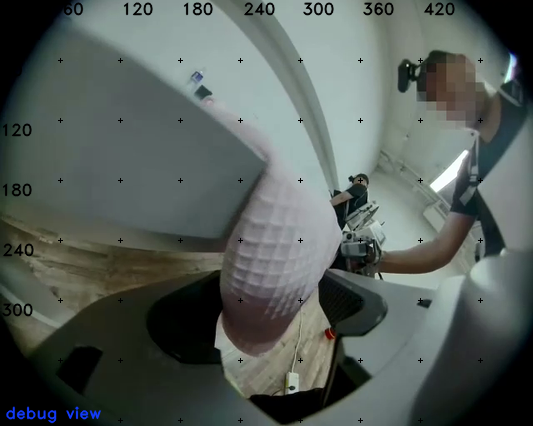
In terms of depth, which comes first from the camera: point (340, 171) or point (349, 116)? Point (349, 116).
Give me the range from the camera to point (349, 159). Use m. Roughly 1.78m from the viewpoint.
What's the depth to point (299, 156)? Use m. Roughly 1.41m from the viewpoint.
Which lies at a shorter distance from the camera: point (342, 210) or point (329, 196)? Point (342, 210), by the look of it.
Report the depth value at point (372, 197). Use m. Estimated at 2.94m.
